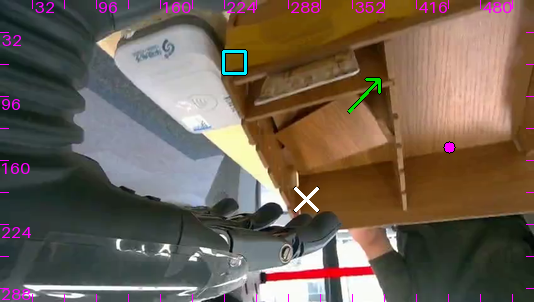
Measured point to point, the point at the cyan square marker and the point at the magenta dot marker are twenty-five centimetres apart.
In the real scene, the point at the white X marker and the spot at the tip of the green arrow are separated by seventeen centimetres, point to point.
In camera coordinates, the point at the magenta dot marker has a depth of twenty-nine centimetres.
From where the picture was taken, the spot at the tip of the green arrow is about nineteen centimetres away.
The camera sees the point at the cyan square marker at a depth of twenty centimetres.
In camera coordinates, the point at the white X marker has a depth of thirty-one centimetres.
